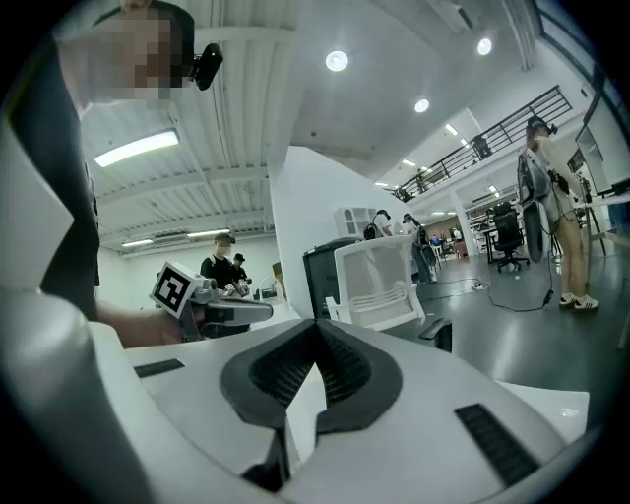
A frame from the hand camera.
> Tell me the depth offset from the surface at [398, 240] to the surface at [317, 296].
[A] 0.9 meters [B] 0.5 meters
A
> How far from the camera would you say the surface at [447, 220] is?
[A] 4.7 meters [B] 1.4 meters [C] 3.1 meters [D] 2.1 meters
A
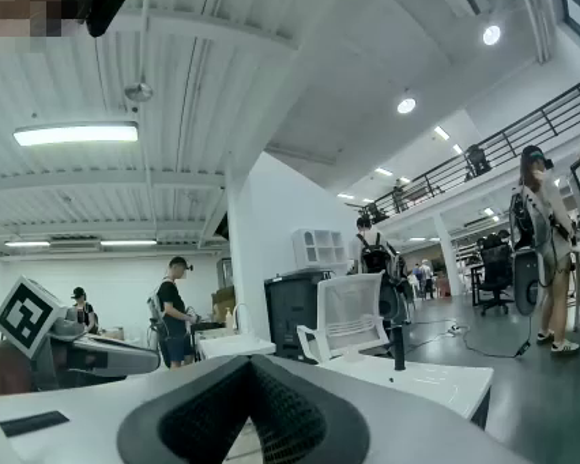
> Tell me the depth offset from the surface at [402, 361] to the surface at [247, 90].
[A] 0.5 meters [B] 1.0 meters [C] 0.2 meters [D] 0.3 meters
B
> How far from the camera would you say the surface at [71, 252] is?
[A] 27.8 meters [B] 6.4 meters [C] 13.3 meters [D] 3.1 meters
D
